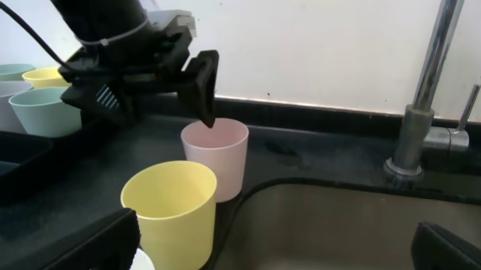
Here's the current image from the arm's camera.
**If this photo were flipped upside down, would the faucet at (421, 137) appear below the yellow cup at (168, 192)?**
yes

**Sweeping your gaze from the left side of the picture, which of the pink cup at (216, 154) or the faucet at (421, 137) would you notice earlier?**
the pink cup

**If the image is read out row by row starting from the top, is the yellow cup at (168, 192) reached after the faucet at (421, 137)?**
yes

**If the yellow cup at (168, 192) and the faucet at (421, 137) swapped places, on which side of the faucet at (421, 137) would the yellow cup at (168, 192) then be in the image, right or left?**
right

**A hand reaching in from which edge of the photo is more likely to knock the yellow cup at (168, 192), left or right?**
left

